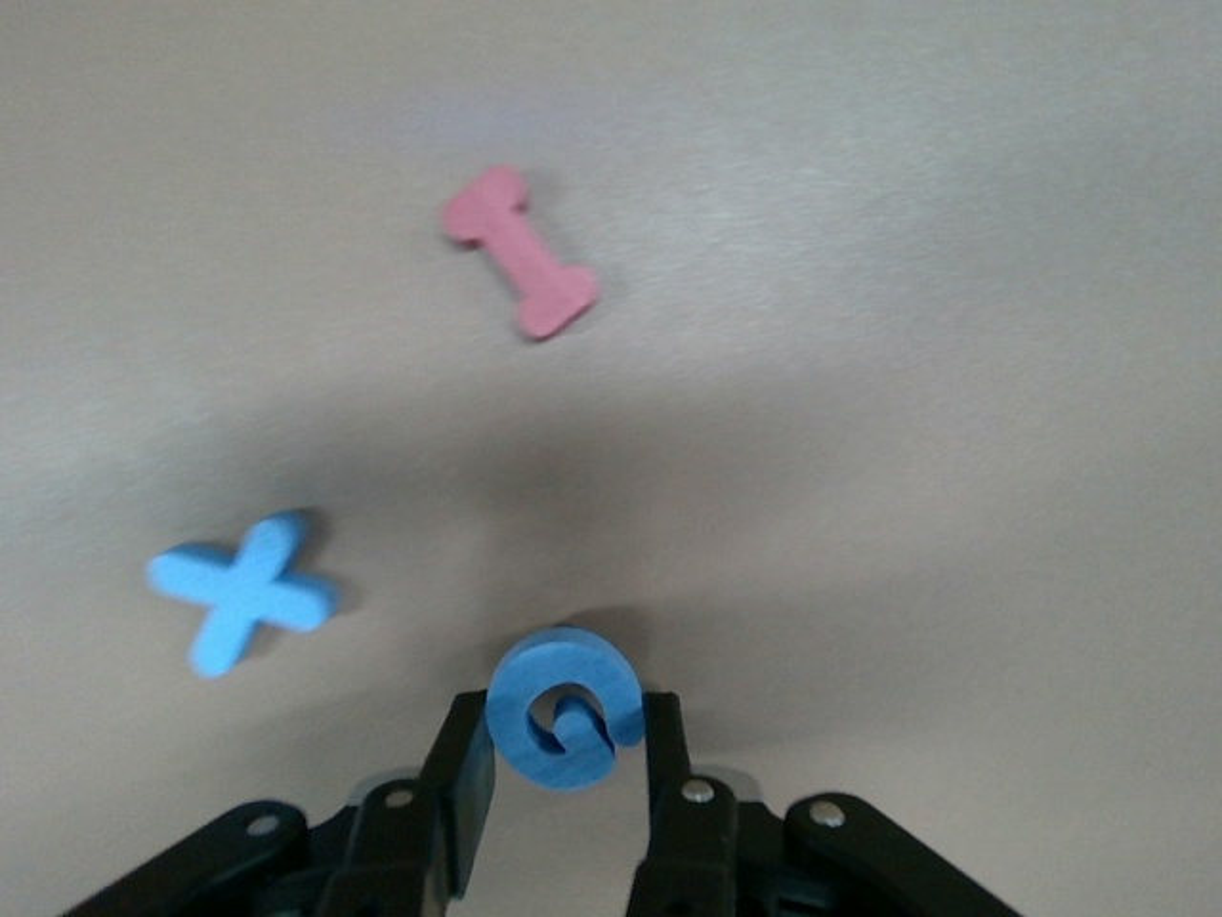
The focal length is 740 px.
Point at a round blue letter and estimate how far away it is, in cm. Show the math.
Position in the image: (556, 711)
Endpoints: (508, 763), (619, 652)
Span in pixels = sqrt((619 - 508)^2 + (763 - 652)^2) = 157 px
Actual span ≈ 3.1 cm
Depth = focal length * actual span / span in pixels = 740 * 3.1 / 157 = 14.6 cm
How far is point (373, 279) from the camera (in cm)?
15.0
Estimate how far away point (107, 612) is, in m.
0.162
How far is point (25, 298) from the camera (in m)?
0.152
